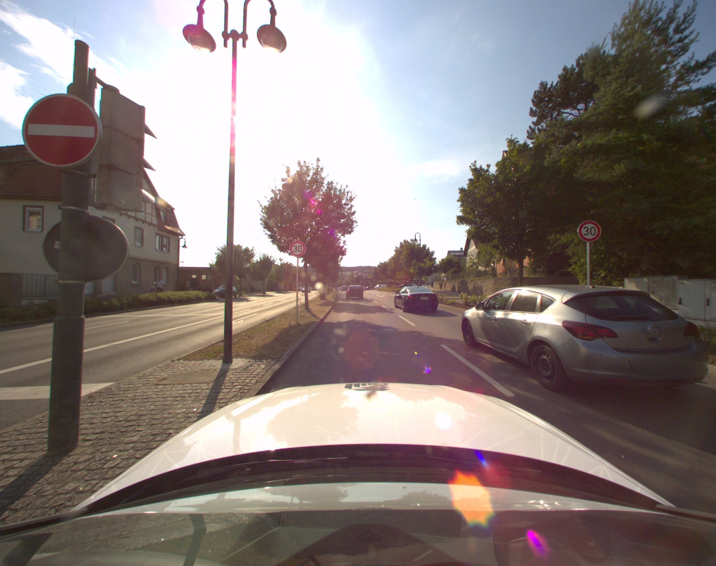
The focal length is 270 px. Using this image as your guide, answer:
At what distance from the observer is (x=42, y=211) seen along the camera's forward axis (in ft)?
54.1

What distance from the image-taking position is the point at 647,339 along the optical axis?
2.96 m

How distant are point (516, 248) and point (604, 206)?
2.91 metres

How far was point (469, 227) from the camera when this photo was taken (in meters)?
12.9

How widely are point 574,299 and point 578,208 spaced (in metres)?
8.03

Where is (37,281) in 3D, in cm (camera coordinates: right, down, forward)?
(-1989, 1, 1635)

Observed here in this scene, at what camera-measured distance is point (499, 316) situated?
16.7 feet

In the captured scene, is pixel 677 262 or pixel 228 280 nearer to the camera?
pixel 228 280

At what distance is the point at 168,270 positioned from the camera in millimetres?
26111

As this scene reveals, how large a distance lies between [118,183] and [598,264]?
1497cm

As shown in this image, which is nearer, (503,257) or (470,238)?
(503,257)

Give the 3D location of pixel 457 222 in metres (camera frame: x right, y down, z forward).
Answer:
(4.46, -2.72, 12.60)

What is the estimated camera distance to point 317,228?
49.2 ft

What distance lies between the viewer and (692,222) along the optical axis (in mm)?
7324

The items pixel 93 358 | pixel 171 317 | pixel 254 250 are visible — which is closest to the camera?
pixel 93 358

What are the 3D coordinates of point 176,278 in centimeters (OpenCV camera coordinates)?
(-1896, -27, 2731)

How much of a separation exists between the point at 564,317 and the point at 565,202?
7.16 metres

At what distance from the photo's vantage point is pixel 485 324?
5.47 metres

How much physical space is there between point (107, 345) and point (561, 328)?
10064 millimetres

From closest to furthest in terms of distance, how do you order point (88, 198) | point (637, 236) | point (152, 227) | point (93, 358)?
1. point (88, 198)
2. point (93, 358)
3. point (637, 236)
4. point (152, 227)

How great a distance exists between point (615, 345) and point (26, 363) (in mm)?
9956

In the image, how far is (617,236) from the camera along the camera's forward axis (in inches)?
421

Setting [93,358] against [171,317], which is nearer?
[93,358]
